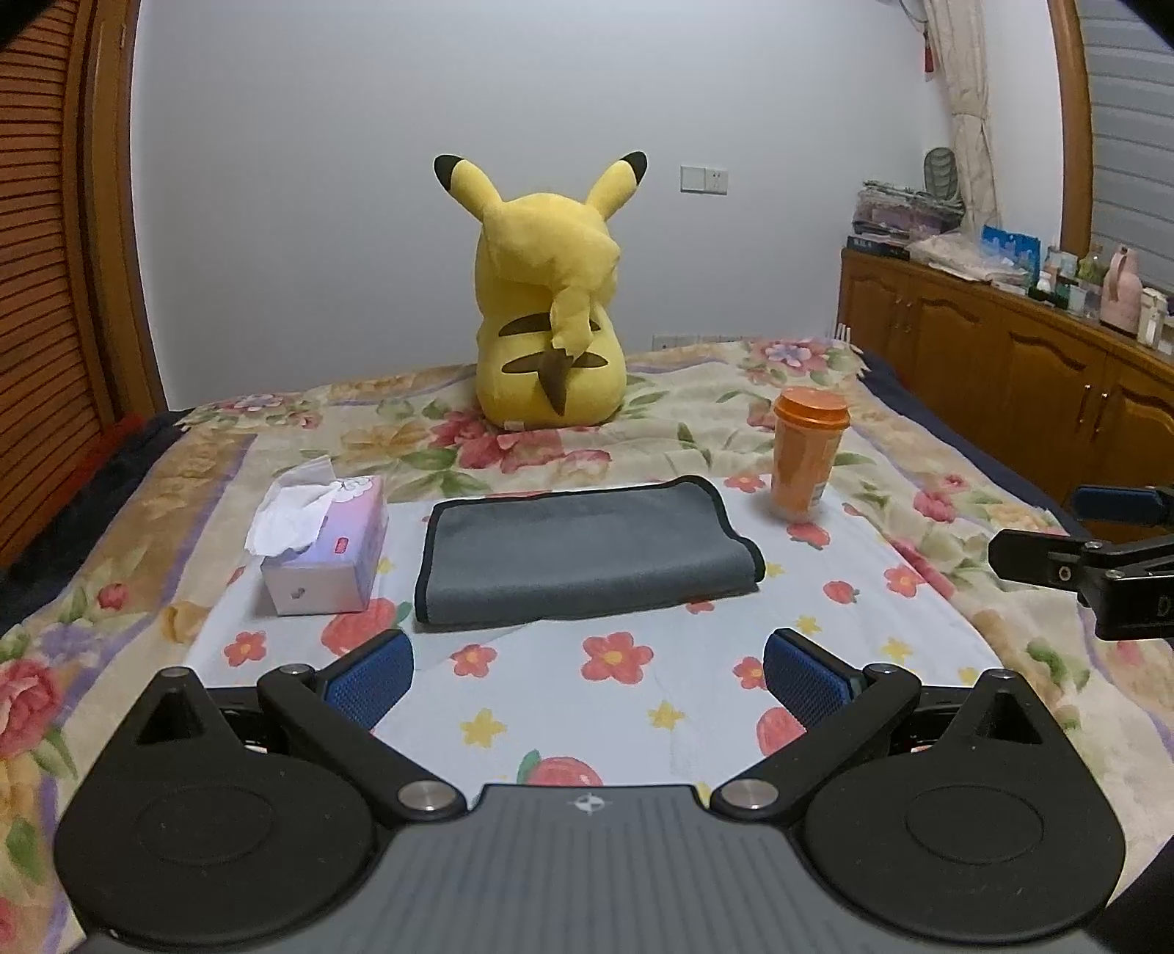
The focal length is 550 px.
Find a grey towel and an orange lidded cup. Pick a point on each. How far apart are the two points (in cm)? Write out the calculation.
Grey towel: pixel (588, 552), depth ≈ 50.6 cm
Orange lidded cup: pixel (806, 456), depth ≈ 53.9 cm
Difference across the image ≈ 24.6 cm
Depth difference = 53.9 − 50.6 = 3.3 cm
Distance = √(difference across the image² + depth difference²) = √(24.6² + 3.3²) = 24.8 cm
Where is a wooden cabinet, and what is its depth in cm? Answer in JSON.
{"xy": [1028, 368], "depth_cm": 108.0}
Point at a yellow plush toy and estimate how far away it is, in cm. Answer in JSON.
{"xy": [551, 309], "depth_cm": 73.8}
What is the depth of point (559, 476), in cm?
71.6
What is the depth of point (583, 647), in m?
0.422
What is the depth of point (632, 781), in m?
0.316
